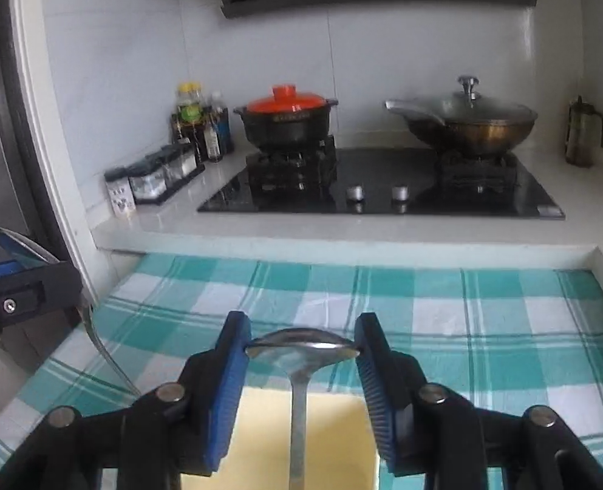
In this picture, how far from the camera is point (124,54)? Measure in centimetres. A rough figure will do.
about 81 centimetres
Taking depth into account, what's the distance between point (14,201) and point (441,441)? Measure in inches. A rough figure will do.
about 41 inches
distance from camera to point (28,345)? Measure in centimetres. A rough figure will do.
about 116 centimetres
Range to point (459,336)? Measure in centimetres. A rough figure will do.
about 47 centimetres
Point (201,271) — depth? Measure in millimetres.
about 673 millimetres
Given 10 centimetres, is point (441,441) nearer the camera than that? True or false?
true
